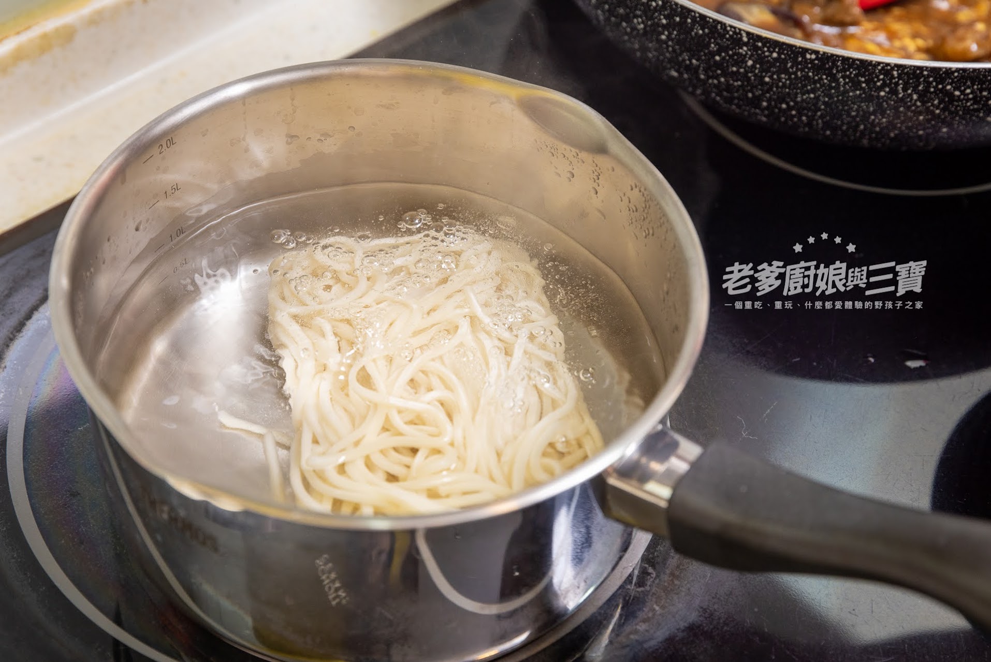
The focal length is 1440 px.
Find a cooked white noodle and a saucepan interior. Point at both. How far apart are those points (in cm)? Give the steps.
Cooked white noodle: at (420, 374), depth ≈ 41.5 cm
Saucepan interior: at (318, 180), depth ≈ 45.6 cm
Offset across the image ≈ 6.9 cm
Depth offset = 45.6 - 41.5 = 4.1 cm
Total distance = sqrt(offset across the image^2 + depth offset^2) = sqrt(6.9^2 + 4.1^2) = 8.0 cm
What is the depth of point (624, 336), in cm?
42.6
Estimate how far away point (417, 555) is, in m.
0.33
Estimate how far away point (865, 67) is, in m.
0.42
